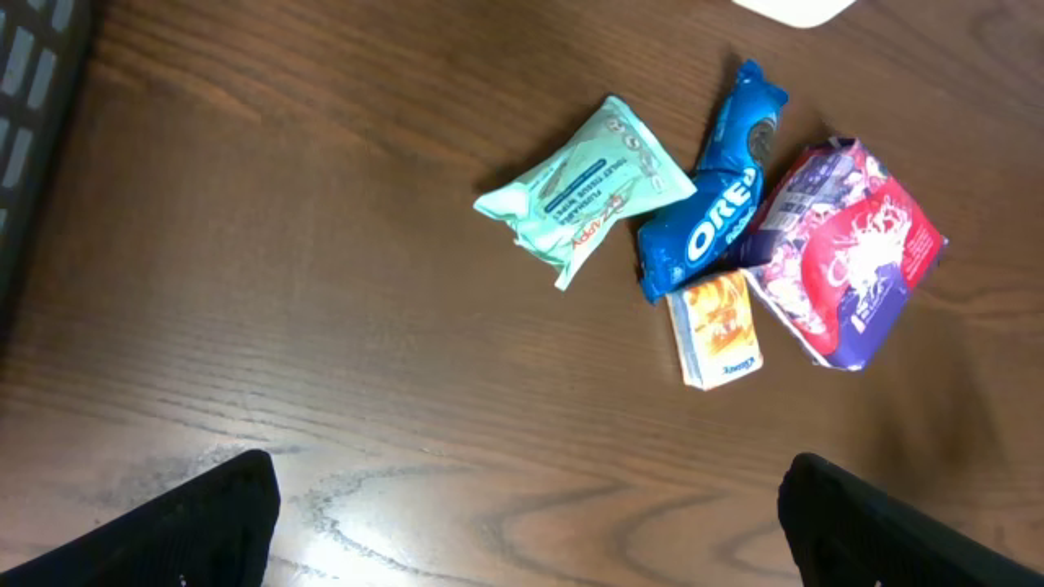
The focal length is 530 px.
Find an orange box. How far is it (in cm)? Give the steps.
Pixel: (720, 351)
Endpoints: (703, 281), (726, 382)
Apparent span = sqrt((726 - 703)^2 + (382 - 281)^2) = 104 px
Actual span: about 7.3 cm
Distance = focal length * actual span / apparent span = 530 * 7.3 / 104 = 37.2 cm
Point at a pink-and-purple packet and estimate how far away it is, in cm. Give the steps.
Pixel: (842, 245)
Endpoints: (787, 323), (894, 178)
Apparent span = sqrt((894 - 787)^2 + (323 - 178)^2) = 180 px
Actual span: about 12.9 cm
Distance = focal length * actual span / apparent span = 530 * 12.9 / 180 = 38.0 cm
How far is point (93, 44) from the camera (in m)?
0.275
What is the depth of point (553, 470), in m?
0.363
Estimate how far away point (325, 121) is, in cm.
31.1
